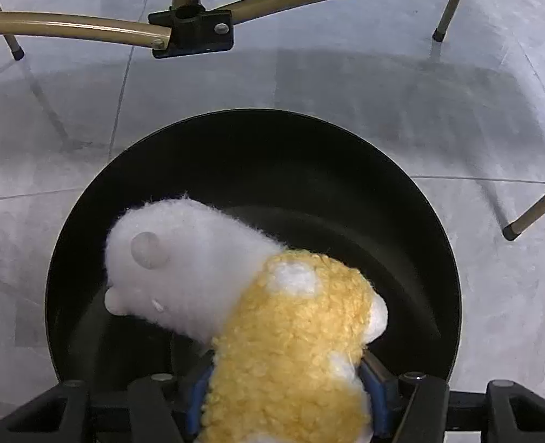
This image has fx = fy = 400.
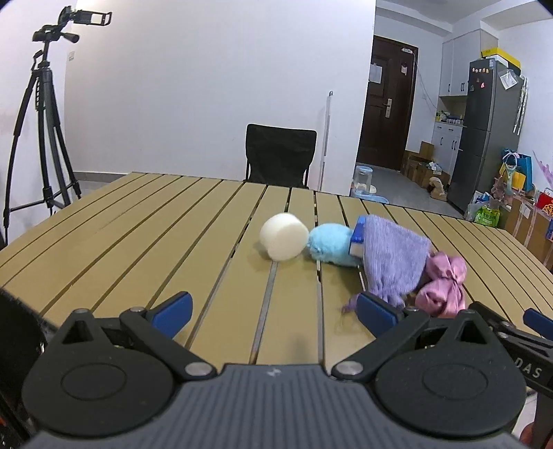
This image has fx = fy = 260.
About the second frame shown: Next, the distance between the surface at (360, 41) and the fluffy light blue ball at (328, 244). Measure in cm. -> 171.5 centimetres
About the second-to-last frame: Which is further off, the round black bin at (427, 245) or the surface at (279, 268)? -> the round black bin at (427, 245)
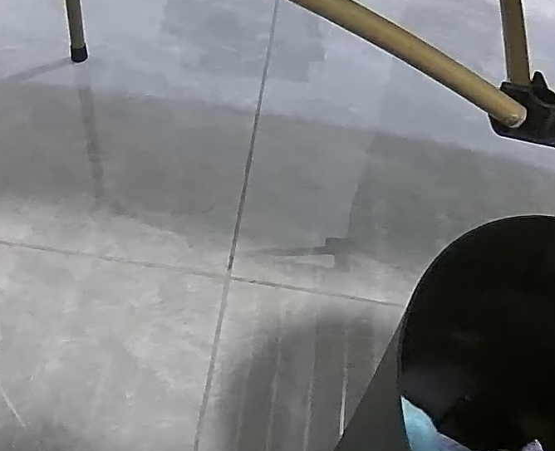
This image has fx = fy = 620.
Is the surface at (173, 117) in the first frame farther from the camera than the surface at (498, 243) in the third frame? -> yes
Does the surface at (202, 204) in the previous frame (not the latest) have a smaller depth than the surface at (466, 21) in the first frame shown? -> yes
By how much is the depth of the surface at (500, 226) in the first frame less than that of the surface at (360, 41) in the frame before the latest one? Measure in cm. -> 80.3 centimetres
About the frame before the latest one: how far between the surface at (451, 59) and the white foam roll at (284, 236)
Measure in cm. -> 434.8 centimetres
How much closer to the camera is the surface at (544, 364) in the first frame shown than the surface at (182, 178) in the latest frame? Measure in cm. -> 22.7 centimetres
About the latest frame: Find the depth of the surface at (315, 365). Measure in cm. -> 54.6 centimetres
